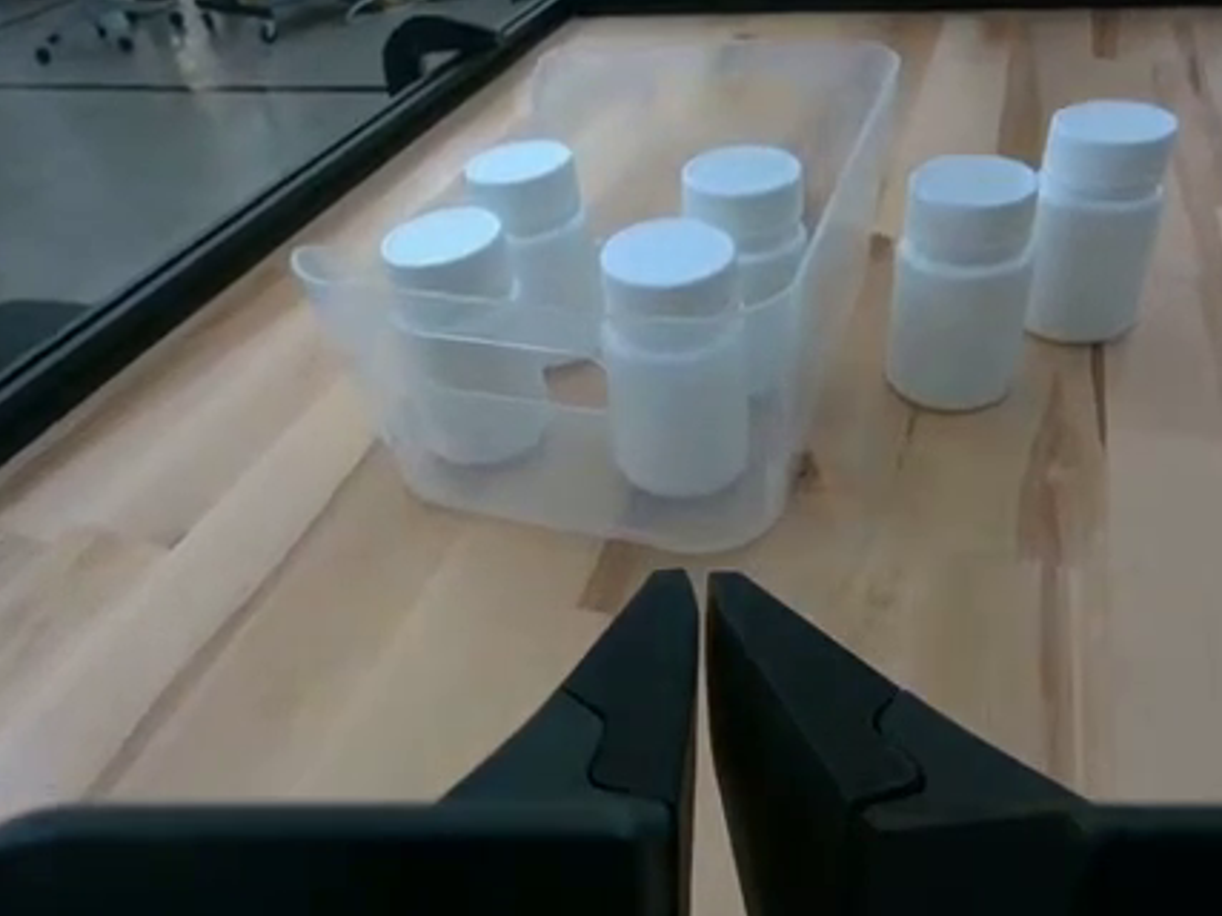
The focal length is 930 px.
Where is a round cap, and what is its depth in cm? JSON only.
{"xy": [522, 173], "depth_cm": 30.0}
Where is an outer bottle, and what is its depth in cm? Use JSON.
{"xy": [1111, 135], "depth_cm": 28.2}
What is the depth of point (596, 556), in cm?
26.6
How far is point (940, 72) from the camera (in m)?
0.54
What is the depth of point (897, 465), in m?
0.28
